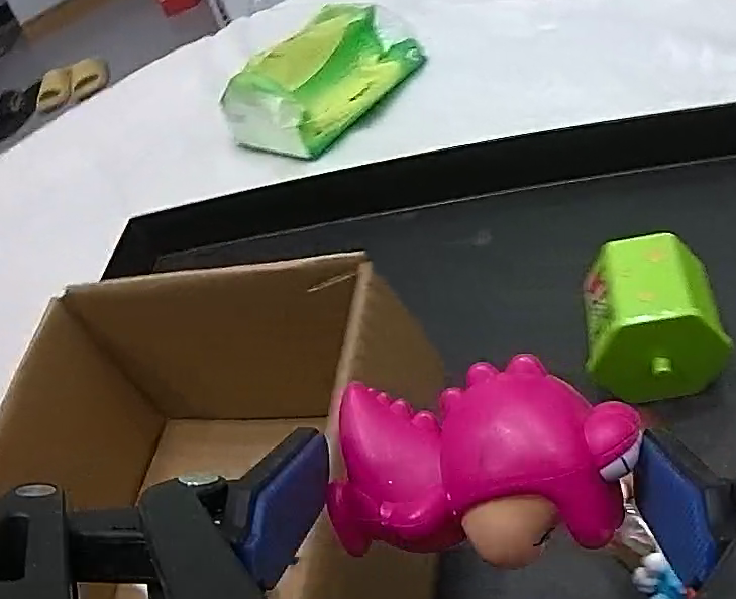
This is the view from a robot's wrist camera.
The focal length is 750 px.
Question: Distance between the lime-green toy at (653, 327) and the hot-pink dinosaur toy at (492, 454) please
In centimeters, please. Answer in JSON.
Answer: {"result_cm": 16.3}

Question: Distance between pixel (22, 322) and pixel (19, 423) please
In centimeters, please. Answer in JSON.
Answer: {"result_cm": 25.8}

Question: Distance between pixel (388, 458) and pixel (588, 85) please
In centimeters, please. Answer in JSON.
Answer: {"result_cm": 39.2}

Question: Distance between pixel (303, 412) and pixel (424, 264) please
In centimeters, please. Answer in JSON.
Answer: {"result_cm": 10.6}

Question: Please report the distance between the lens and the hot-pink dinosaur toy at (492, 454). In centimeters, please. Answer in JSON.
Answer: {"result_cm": 12.4}

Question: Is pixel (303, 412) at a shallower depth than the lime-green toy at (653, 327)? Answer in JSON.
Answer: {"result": false}

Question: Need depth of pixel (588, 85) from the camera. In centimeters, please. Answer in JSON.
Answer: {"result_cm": 46.0}

